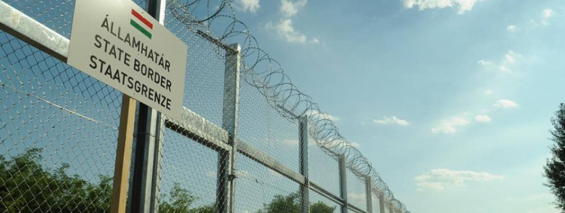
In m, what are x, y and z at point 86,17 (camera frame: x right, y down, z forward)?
(-0.77, -0.35, 2.01)

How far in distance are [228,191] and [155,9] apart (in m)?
1.47

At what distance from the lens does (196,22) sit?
377cm

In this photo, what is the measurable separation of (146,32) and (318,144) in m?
4.38

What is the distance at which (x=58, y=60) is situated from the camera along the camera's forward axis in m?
2.43

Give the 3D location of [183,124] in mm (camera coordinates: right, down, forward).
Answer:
(-646, 115, 3320)

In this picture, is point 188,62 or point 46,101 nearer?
point 46,101

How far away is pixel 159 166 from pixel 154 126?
0.24 metres

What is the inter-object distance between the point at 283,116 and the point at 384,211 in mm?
5266

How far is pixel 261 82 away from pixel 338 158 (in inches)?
111

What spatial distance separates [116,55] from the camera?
6.93 ft

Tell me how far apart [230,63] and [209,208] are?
4.09 feet

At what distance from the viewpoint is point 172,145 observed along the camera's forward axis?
127 inches

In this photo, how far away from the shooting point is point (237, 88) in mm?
4172

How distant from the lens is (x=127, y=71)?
2.15 m

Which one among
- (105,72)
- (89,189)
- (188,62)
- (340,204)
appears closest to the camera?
(105,72)

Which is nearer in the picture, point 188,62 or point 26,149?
point 26,149

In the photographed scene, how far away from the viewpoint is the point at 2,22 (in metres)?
2.04

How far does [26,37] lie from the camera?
2.17m

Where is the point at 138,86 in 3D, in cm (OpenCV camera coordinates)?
(-63, -9, 221)

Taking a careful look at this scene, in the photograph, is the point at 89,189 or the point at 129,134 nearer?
the point at 129,134

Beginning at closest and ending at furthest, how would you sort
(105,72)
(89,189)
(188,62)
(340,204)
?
(105,72), (89,189), (188,62), (340,204)

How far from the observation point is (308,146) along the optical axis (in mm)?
6035
